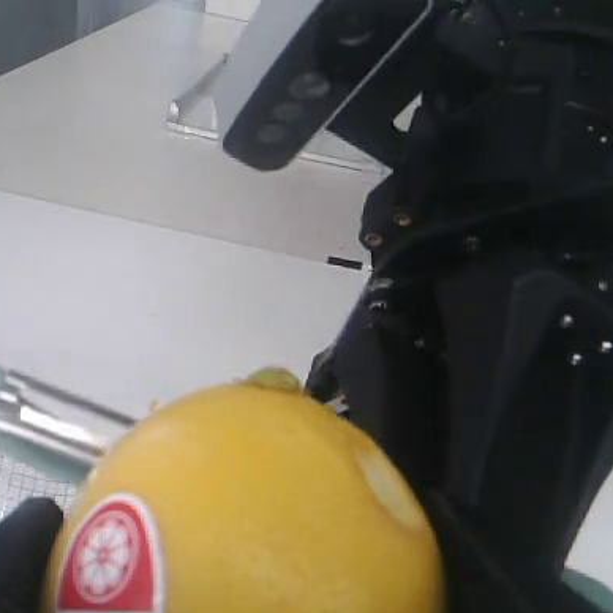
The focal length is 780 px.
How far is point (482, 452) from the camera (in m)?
0.159
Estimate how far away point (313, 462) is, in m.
0.094
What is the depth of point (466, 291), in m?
0.175
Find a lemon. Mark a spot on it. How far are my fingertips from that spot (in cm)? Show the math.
Where the fingertips would meet: at (244, 551), depth ≈ 12.0 cm
Lemon: at (251, 585), depth ≈ 8.4 cm
Ahead = object depth - fingertip depth = 8.4 - 12.0 = -3.6 cm
Right of the fingertips ≈ 0.0 cm
Down from the fingertips ≈ -0.6 cm
Distance = √(ahead² + right² + down²) = √((-3.6)² + 0.0² + (-0.6)²) = 3.6 cm
